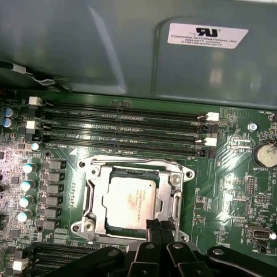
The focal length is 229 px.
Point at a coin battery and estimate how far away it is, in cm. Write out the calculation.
Position in the image: (265, 154)
Opposite edges: (257, 164), (276, 145)
Span in pixels = √((276 − 257)² + (164 − 145)²) = 27 px
Real span ≈ 2.3 cm
Distance = focal length × real span / span in pixels = 229 × 2.3 / 27 = 19.5 cm
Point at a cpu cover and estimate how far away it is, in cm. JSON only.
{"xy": [94, 199], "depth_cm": 19.3}
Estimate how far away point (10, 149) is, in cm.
20.2
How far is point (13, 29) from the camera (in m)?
0.11
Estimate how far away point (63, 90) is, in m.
0.20
